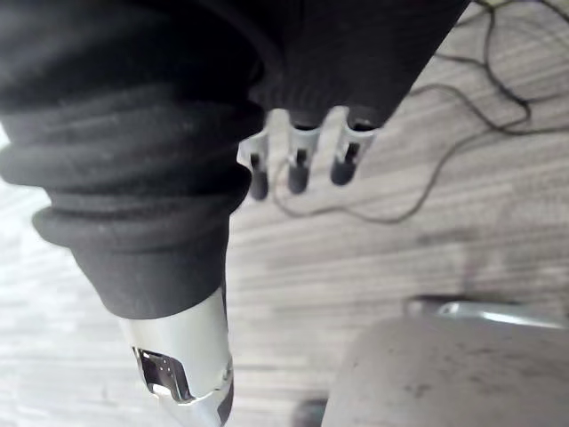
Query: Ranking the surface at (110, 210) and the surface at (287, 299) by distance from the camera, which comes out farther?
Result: I'd go with the surface at (287, 299).
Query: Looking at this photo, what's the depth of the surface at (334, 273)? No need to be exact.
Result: Estimated at 53 cm.
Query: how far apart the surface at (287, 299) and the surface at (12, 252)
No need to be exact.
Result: My estimate is 125 cm.
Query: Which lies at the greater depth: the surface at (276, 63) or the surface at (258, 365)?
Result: It would be the surface at (258, 365).
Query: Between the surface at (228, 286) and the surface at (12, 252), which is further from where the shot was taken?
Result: It would be the surface at (12, 252).
